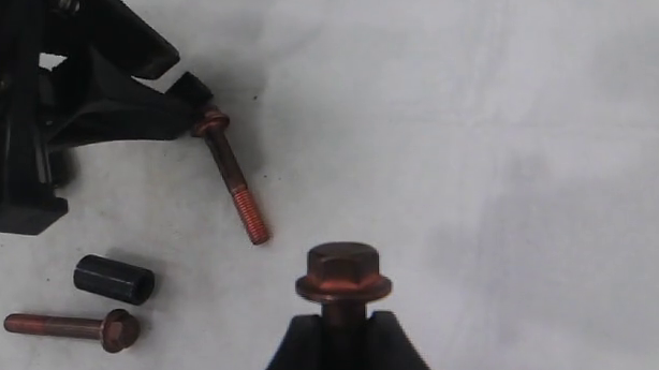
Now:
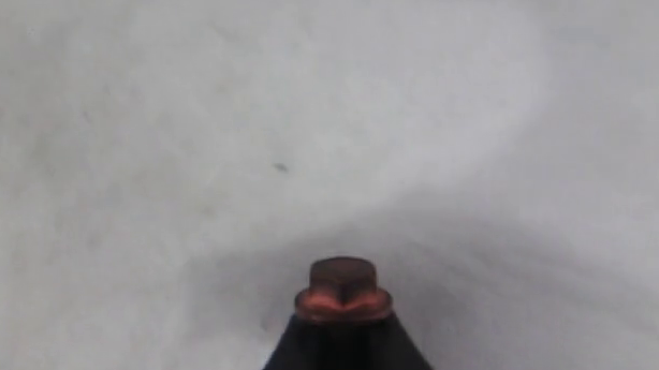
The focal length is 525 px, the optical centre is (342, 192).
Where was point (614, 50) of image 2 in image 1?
[452, 11]
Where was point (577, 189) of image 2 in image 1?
[454, 87]
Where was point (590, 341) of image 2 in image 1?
[487, 174]
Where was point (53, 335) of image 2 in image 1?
[174, 243]
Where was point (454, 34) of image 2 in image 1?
[367, 24]
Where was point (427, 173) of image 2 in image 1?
[369, 99]
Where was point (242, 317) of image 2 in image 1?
[279, 207]
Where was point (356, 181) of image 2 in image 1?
[331, 113]
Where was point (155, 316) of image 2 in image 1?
[230, 218]
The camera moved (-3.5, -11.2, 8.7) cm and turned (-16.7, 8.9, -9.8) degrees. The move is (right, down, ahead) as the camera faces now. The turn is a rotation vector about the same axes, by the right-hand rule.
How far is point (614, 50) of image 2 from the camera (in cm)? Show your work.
Same point in image 1: (452, 11)
Lens distortion: small
Corrected for the turn = (452, 11) rotated by (16.7, -8.9, 9.8) degrees = (426, -158)
Parallax in y = -158 - 50 = -208 px
Pixels from centre = -158 - 192 = -350 px
Depth = (focal length × move down - pixels from centre × move ahead) / parallax = (525 × (-11.2) - (-350) × 8.7) / (-208) = (-5880 - (-3045)) / (-208) = -2835 / (-208) = 13.6 cm
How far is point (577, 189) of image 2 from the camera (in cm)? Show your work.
Same point in image 1: (454, 87)
Lens distortion: small
Corrected for the turn = (454, 87) rotated by (16.7, -8.9, 9.8) degrees = (409, -65)
Parallax in y = -65 - 189 = -254 px
Pixels from centre = -65 - 192 = -257 px
Depth = (focal length × move down - pixels from centre × move ahead) / parallax = (525 × (-11.2) - (-257) × 8.7) / (-254) = (-5880 - (-2235.9)) / (-254) = -3644.1 / (-254) = 14.3 cm
